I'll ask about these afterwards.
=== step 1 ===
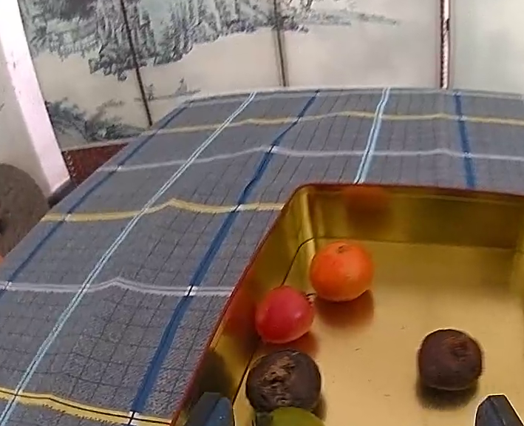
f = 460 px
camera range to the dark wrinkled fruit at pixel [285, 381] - 210 mm.
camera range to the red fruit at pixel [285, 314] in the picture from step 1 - 251 mm.
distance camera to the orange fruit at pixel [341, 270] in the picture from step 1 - 269 mm.
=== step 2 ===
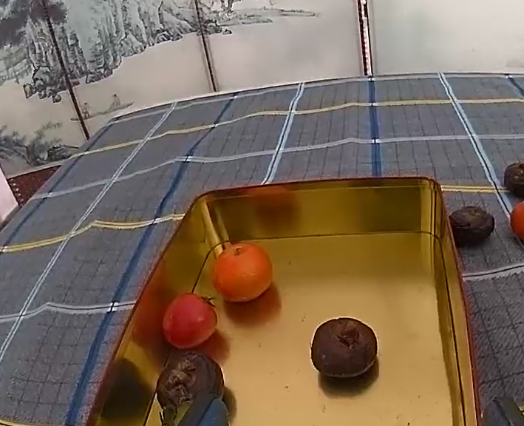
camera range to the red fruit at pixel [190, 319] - 267 mm.
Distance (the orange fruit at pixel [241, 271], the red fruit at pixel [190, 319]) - 46 mm.
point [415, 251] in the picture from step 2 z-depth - 306 mm.
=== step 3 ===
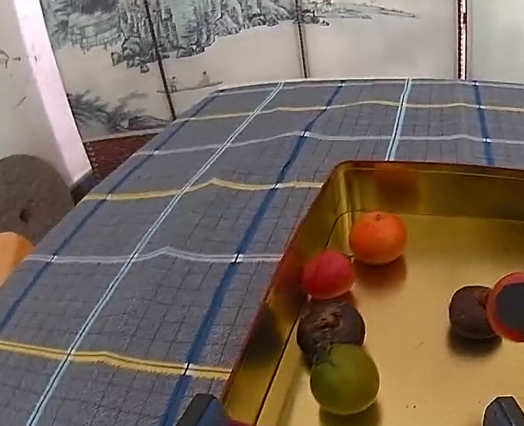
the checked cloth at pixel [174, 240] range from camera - 398 mm.
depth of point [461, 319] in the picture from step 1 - 251 mm.
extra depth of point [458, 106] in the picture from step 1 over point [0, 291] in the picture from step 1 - 180 mm.
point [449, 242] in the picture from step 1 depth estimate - 308 mm.
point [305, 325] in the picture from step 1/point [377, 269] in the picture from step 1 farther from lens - Point [377, 269] in the picture from step 1.
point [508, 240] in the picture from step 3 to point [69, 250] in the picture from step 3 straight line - 400 mm.
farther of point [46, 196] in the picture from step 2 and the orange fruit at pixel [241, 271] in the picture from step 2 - Point [46, 196] in the picture from step 2.
